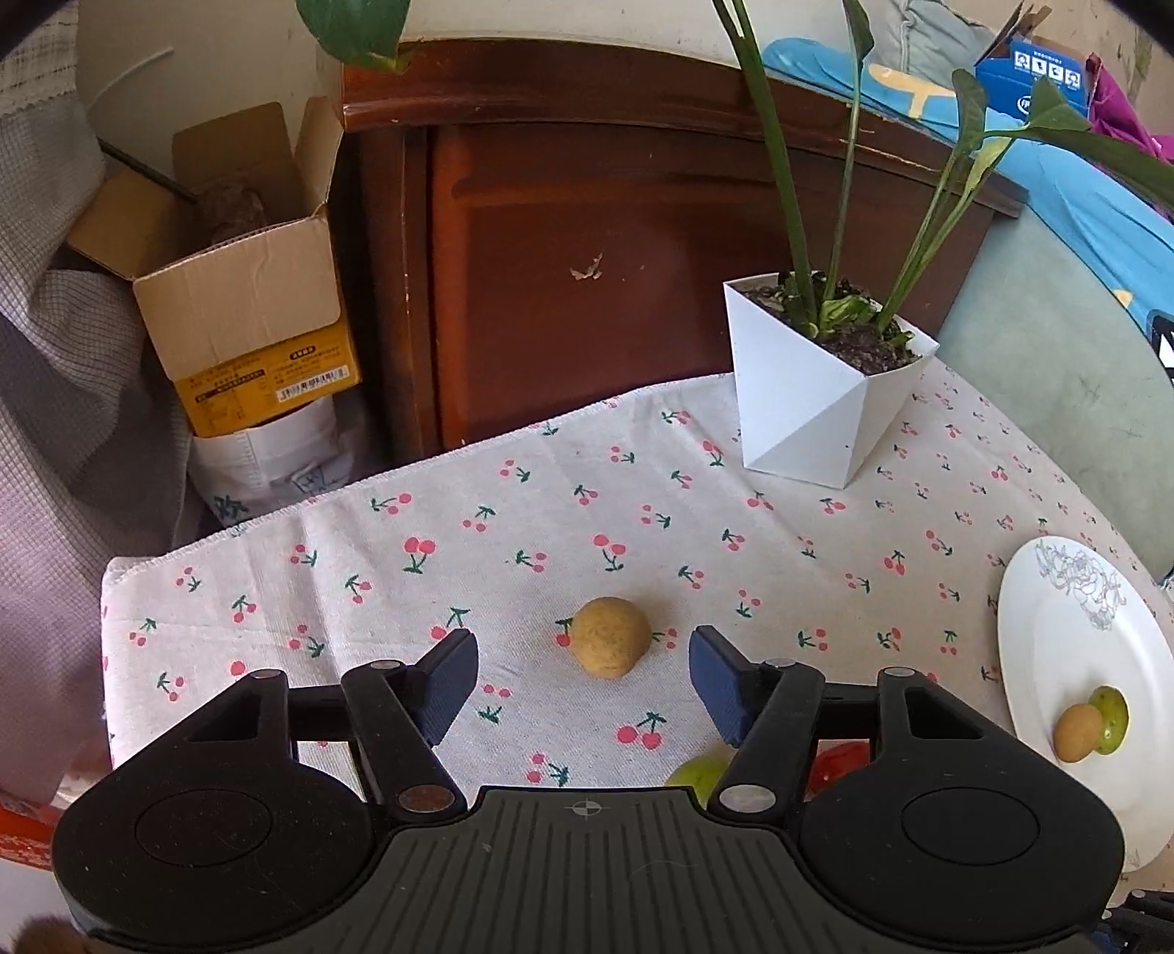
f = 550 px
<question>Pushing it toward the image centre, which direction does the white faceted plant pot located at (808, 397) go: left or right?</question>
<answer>left</answer>
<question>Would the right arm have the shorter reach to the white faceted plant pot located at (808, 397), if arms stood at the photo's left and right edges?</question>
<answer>yes</answer>
